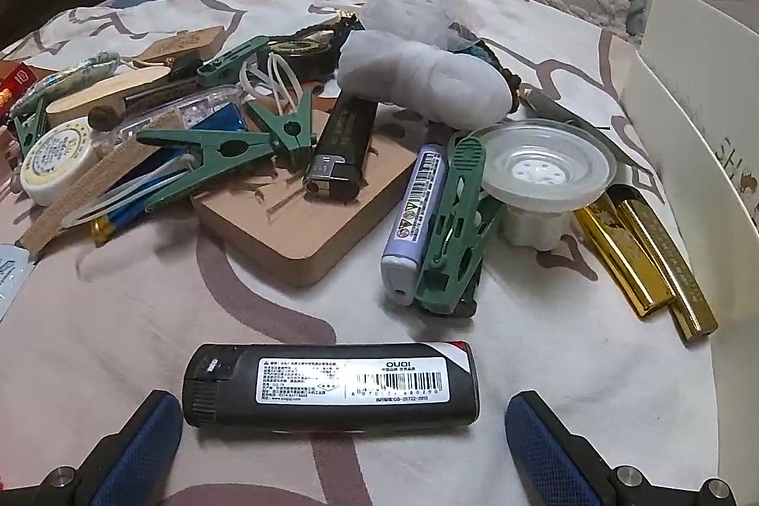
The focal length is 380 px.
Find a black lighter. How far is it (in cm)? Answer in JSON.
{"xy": [331, 384], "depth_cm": 9.3}
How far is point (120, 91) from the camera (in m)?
0.184
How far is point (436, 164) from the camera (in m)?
0.130
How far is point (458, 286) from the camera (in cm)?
10.3
